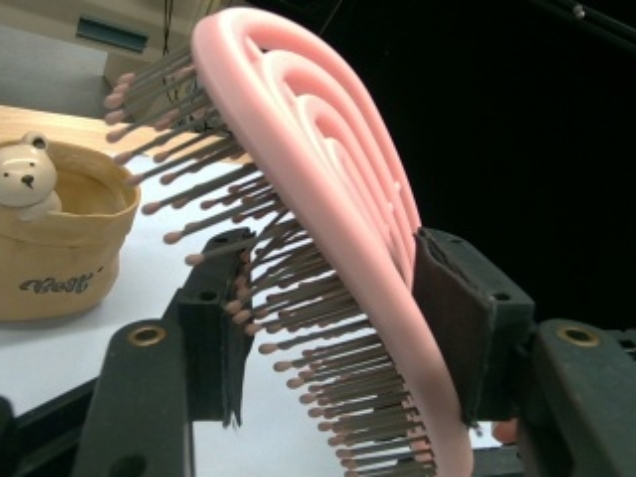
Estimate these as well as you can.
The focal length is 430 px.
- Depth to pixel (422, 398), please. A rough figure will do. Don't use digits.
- seventy-six millimetres
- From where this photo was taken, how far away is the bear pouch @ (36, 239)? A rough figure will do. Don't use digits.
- one hundred ninety-two millimetres
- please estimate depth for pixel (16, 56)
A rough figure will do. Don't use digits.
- one thousand six hundred twenty-one millimetres
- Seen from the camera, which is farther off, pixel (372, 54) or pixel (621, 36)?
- pixel (372, 54)
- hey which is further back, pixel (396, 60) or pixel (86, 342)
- pixel (396, 60)
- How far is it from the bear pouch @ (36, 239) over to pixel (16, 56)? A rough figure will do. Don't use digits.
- one thousand nine hundred twenty-three millimetres
